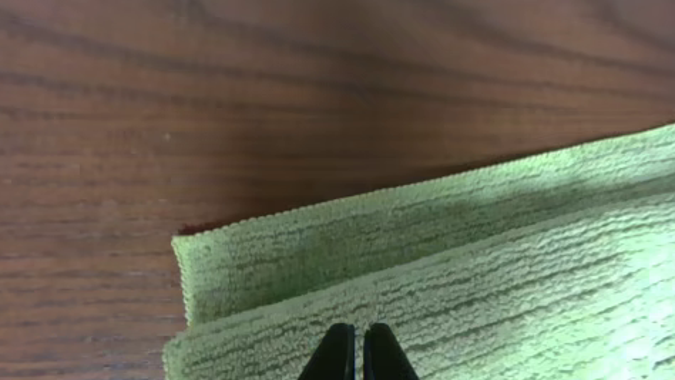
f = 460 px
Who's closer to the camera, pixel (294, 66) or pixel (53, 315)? pixel (53, 315)
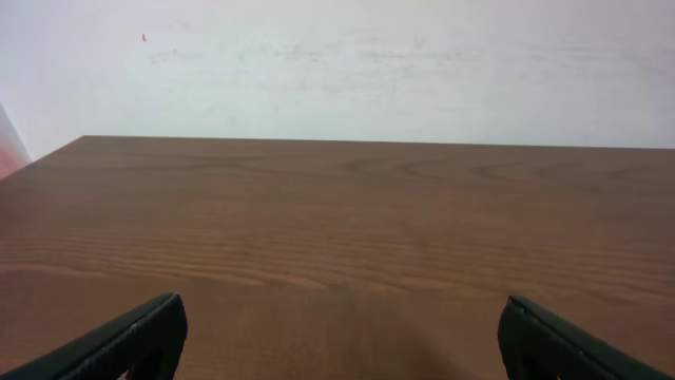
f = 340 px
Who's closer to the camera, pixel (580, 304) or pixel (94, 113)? pixel (580, 304)
